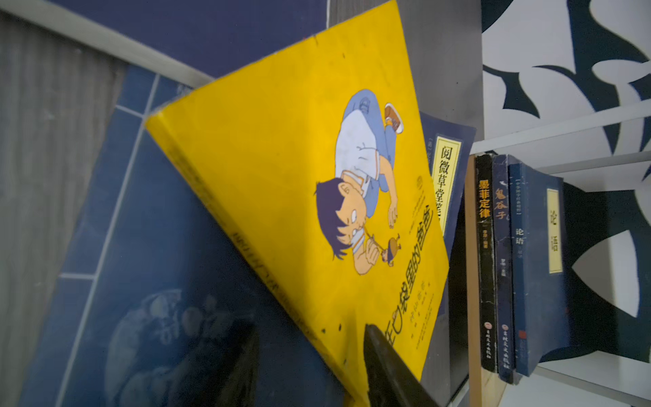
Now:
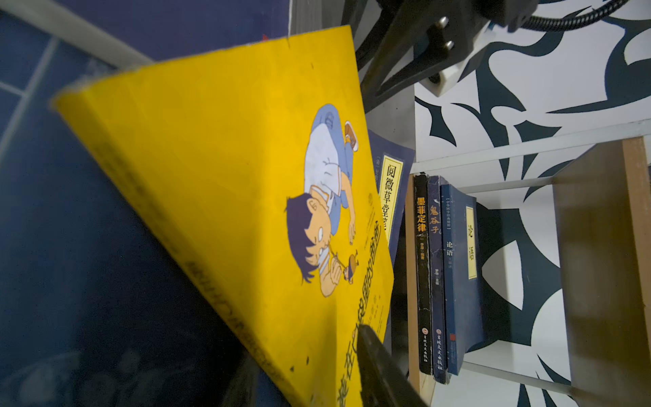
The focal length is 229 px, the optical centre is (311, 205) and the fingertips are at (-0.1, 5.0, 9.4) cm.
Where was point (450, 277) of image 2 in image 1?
[520, 268]
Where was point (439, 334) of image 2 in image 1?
[506, 330]
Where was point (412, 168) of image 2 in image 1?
[472, 148]
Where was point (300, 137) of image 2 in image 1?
[330, 125]
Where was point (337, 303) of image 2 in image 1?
[374, 283]
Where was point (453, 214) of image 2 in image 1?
[526, 198]
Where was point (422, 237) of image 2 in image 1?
[485, 224]
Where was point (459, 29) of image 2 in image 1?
out of view
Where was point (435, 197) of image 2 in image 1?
[502, 178]
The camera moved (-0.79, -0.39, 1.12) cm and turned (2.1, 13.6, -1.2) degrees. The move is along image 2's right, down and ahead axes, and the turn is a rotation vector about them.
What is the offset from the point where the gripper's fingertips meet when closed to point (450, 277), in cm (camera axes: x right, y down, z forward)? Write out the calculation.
In image 1: (520, 268)
Lens distortion: small
With the camera's turn undone = (520, 268) rotated by (-2.1, -13.6, 1.2) degrees = (437, 270)
Disparity in x = 437 - 450 = -13 px
Pixels from centre = 437 - 311 = 126 px
Depth = (focal length * move right - pixels from centre * move ahead) / disparity = (229 * (-0.79) - 126 * 1.12) / (-13) = (-180.91 - 141.12) / (-13) = -322.03 / (-13) = 24.8 cm
Right of the camera ~ 15.2 cm
Down from the camera ~ 7.3 cm
From the fingertips = (right, down, depth) - fingertips = (15.2, 7.3, 24.8) - (-0.1, 5.0, 9.4) = (15.3, 2.3, 15.4) cm
Between the fingers? no
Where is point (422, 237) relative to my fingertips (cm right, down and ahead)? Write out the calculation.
In image 1: (485, 224)
Lens distortion: small
With the camera's turn undone = (485, 224) rotated by (-2.1, -13.6, 1.2) degrees = (411, 232)
Disparity in x = 411 - 422 = -11 px
Pixels from centre = 411 - 311 = 100 px
Depth = (focal length * move right - pixels from centre * move ahead) / disparity = (229 * (-0.79) - 100 * 1.12) / (-11) = (-180.91 - 112) / (-11) = -292.91 / (-11) = 26.6 cm
Right of the camera ~ 13.0 cm
Down from the camera ~ 3.5 cm
From the fingertips = (right, down, depth) - fingertips = (13.0, 3.5, 26.6) - (-0.1, 5.0, 9.4) = (13.1, -1.5, 17.2) cm
Between the fingers? no
